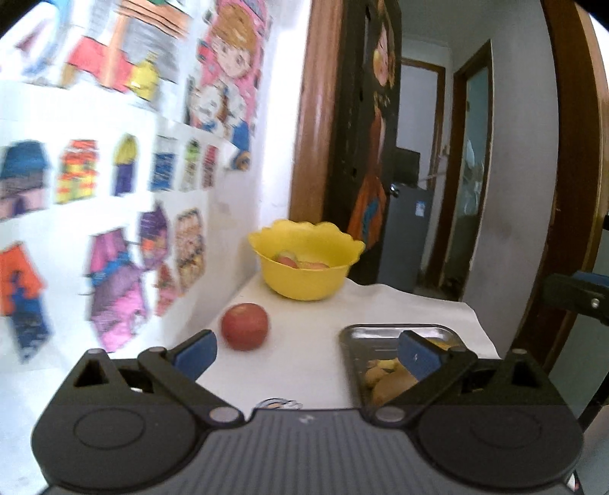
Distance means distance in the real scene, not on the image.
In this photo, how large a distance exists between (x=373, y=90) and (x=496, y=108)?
973mm

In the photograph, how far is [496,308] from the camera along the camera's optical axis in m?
1.197

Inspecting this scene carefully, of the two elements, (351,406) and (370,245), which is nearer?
(351,406)

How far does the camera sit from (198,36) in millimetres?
245

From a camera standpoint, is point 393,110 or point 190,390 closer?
point 190,390

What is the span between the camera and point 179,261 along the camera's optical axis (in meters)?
0.324

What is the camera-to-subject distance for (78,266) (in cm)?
17.0

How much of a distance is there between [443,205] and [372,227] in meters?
1.361

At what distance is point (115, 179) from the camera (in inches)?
7.57

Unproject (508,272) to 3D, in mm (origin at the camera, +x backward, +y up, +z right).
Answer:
(-1127, -45, 982)

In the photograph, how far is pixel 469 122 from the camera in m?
1.927

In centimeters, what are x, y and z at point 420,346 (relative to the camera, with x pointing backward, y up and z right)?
(-10.9, -3.5, 4.7)

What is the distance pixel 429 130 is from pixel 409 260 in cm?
121.9

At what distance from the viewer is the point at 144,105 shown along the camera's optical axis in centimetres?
20.4

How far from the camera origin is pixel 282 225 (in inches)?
24.50

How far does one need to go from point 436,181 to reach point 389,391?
2.430m

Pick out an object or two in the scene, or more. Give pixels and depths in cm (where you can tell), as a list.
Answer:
- red apple [244,326]: 36.1 cm
- yellow scalloped bowl [306,280]: 49.1 cm
- hallway [438,171]: 223.9 cm
- white wall [114,190]: 19.5 cm
- white table [305,354]: 38.6 cm
- metal tray [396,333]

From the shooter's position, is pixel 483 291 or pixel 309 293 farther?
pixel 483 291
